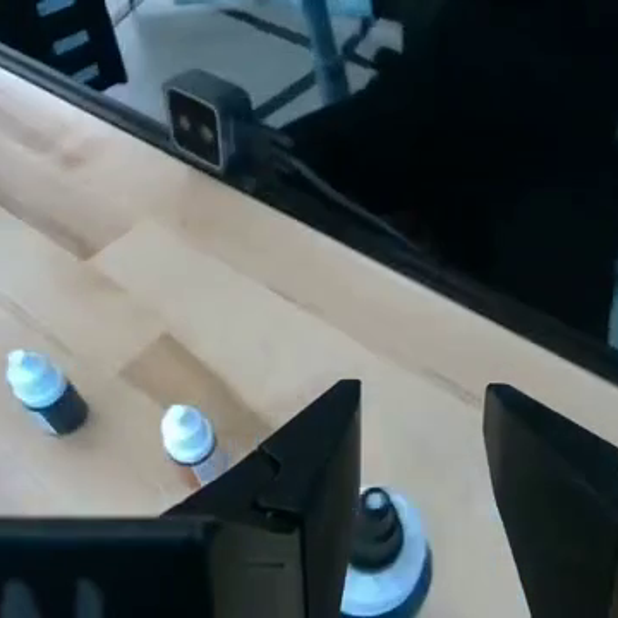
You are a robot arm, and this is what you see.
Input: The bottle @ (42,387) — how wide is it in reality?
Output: approximately 19 mm
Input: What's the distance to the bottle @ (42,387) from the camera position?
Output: approximately 218 mm
